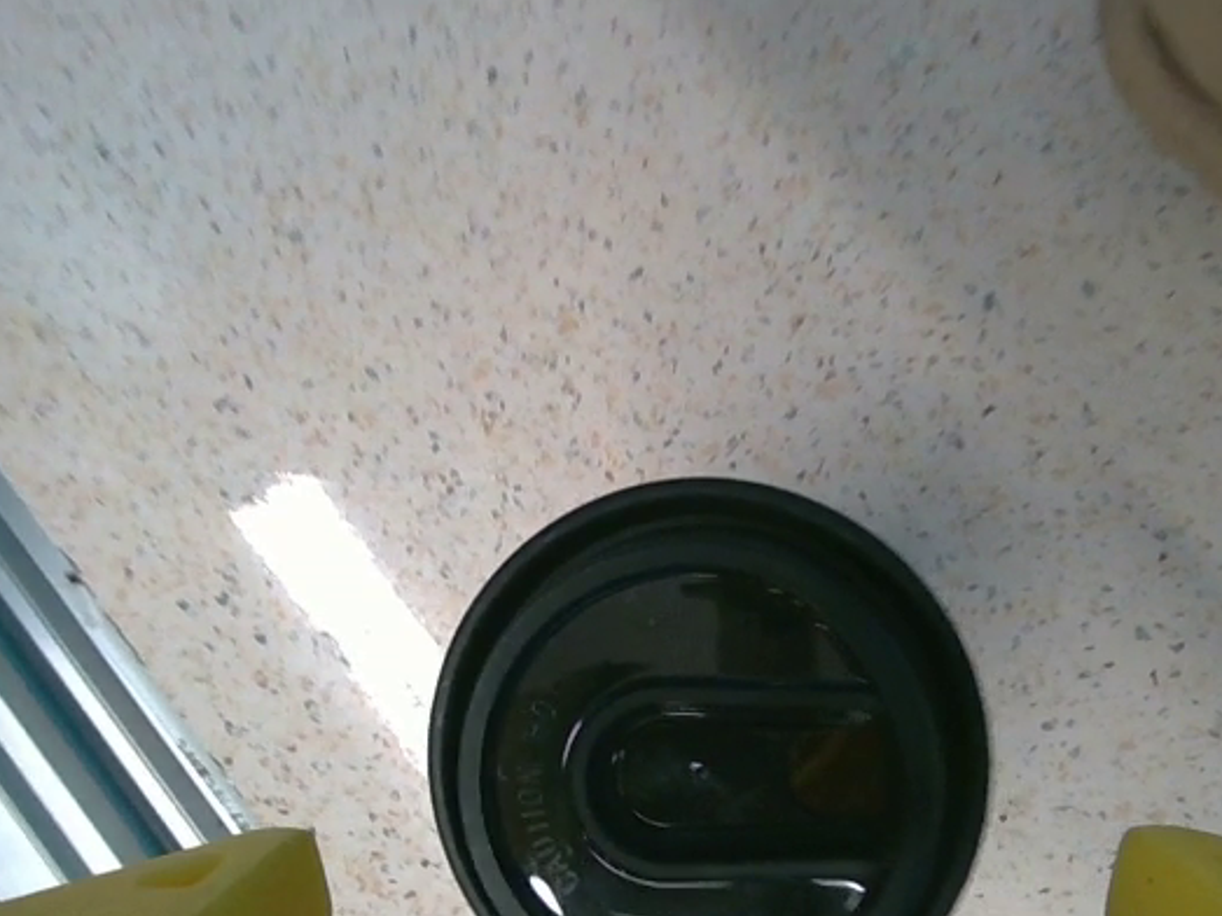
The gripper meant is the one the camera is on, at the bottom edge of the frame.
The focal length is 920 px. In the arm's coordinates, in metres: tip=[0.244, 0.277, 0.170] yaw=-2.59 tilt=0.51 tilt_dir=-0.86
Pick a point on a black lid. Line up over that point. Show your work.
Black lid: pixel (711, 751)
Going straight down, the gripper lands at: (738, 784)
Gap right in the image ≈ -0.004 m
Gap up in the image ≈ 0.005 m
Image right, in the arm's axes = (cos(yaw), sin(yaw)) = (cos(-2.59), sin(-2.59)) = (-0.852, -0.524)
Image up, in the arm's axes = (-sin(yaw), cos(yaw)) = (0.524, -0.852)
Move = gap right × image right + gap up × image up = -0.004 × (-0.852, -0.524) + 0.005 × (0.524, -0.852) = (0.006, -0.002) m
Goal = tip + move = (0.244, 0.277) + (0.006, -0.002) = (0.250, 0.275) m
Distance to move = √(0.006² + (-0.002)²) = 0.006 m
Lined up to begin with (within 0.02 m)? 0.006 < 0.02, so yes
